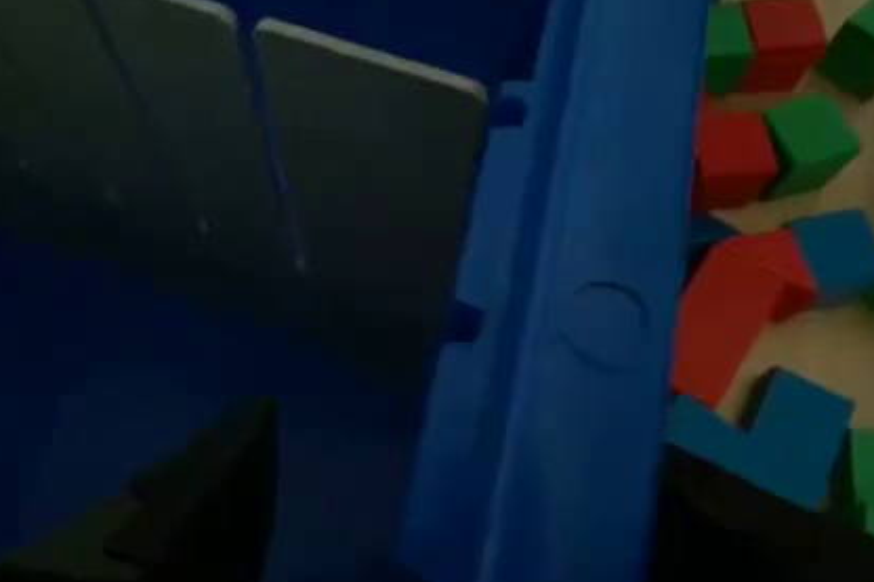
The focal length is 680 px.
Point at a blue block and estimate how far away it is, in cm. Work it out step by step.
Location: (839, 240)
Edge pixels: (827, 212), (858, 295)
Size in the image = √((858 - 827)² + (295 - 212)²) = 89 px
Actual size ≈ 3.4 cm
Depth = focal length × actual size / size in the image = 680 × 3.4 / 89 = 26.0 cm
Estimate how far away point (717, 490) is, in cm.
7.4
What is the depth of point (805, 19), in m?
0.296
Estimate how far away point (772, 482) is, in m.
0.238
